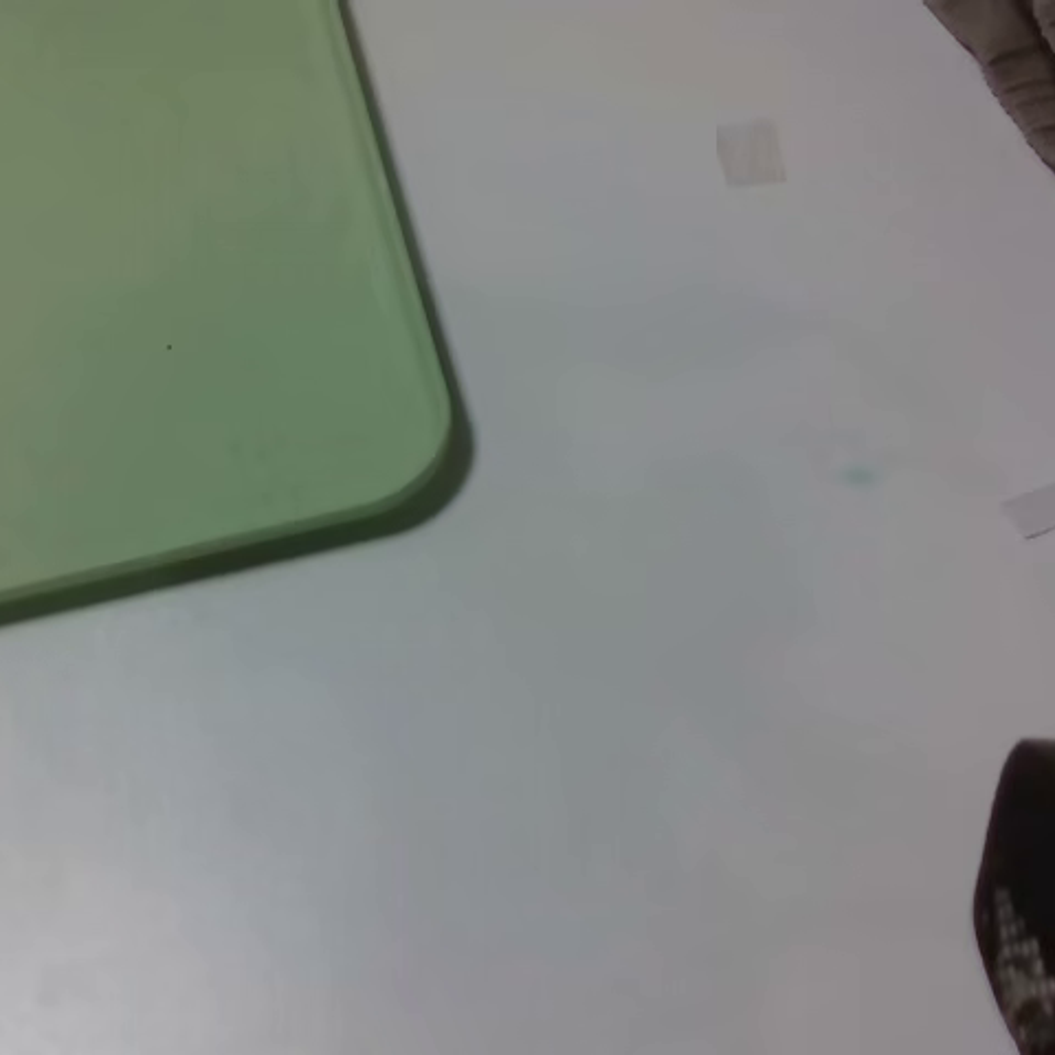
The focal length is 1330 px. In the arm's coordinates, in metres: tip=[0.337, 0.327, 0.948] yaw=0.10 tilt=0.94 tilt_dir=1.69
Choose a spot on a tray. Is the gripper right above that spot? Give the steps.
Tray: at (45, 306)
Where the gripper would land: below the picture
Offset right in the picture ≈ -0.121 m
Offset up in the picture ≈ 0.262 m
Picture right, in the arm's axes = (cos(yaw), sin(yaw)) = (cos(0.10), sin(0.10)) = (0.995, 0.100)
Picture up, in the arm's axes = (-sin(yaw), cos(yaw)) = (-0.100, 0.995)
Move = offset right · picture right + offset up · picture up = -0.121 · (0.995, 0.100) + 0.262 · (-0.100, 0.995) = (-0.147, 0.249) m
New position = tip + move = (0.337, 0.327) + (-0.147, 0.249) = (0.190, 0.576) m
Distance to move = √((-0.147)² + 0.249²) = 0.289 m
Lined up (within 0.02 m)? 0.289 ≥ 0.02, so no
